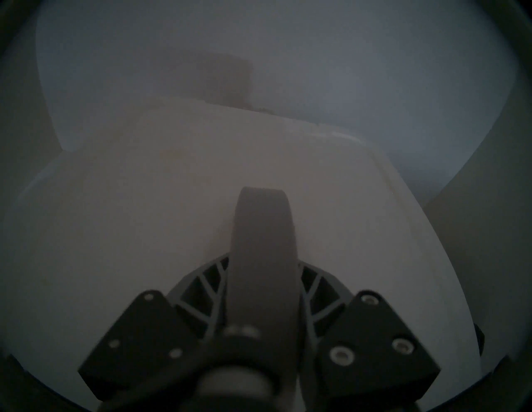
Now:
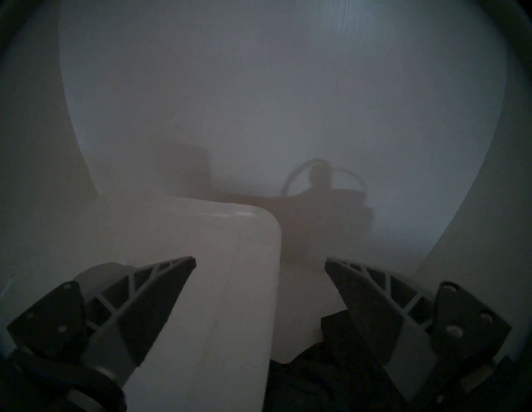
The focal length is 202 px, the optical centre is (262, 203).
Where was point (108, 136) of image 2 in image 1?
[87, 47]
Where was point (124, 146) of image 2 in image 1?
[112, 59]
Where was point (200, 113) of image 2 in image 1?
[254, 9]
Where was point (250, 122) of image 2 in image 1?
[322, 30]
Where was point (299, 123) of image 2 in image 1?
[377, 44]
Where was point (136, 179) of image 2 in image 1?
[121, 107]
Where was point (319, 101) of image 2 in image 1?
[401, 28]
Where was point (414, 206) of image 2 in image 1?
[446, 144]
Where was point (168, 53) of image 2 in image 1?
out of view
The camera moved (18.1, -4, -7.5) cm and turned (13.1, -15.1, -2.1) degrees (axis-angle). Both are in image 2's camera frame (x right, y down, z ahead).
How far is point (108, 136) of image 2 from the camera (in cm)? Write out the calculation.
In image 1: (87, 47)
Lens distortion: too large to triangulate
Depth ~ 46.8 cm
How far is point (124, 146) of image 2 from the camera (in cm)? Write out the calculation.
In image 1: (112, 59)
Lens distortion: too large to triangulate
Depth ~ 47.0 cm
